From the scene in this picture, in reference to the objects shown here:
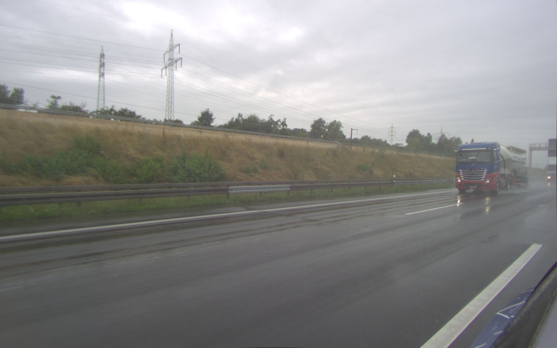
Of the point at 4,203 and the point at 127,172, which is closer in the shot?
the point at 4,203

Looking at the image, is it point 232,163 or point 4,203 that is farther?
point 232,163

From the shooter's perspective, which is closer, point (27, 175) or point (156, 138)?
point (27, 175)

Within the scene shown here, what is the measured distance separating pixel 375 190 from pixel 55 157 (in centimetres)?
1921

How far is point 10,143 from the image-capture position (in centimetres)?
1326

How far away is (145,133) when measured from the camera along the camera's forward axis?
62.6ft

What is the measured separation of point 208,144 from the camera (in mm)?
20664

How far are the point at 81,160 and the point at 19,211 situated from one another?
4734mm

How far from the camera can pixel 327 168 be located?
966 inches

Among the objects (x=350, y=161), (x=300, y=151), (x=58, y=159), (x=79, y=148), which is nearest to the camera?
(x=58, y=159)

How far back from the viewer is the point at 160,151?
17058 mm

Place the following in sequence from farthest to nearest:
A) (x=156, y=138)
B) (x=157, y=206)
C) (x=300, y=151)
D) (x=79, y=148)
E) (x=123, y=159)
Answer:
(x=300, y=151) > (x=156, y=138) > (x=123, y=159) > (x=79, y=148) > (x=157, y=206)

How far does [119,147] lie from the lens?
16155 mm

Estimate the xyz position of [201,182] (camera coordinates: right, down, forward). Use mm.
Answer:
(-4037, 631, 15799)

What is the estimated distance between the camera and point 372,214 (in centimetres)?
928

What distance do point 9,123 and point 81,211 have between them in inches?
365

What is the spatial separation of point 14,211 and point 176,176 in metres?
6.83

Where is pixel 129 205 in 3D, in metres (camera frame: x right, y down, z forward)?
(-5.36, 1.23, 10.60)

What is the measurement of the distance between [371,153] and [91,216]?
102ft

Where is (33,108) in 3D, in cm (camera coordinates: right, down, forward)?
(-4496, -1118, 5362)

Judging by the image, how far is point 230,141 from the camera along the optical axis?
21781 mm

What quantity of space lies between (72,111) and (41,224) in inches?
2363

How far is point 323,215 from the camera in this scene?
937 centimetres
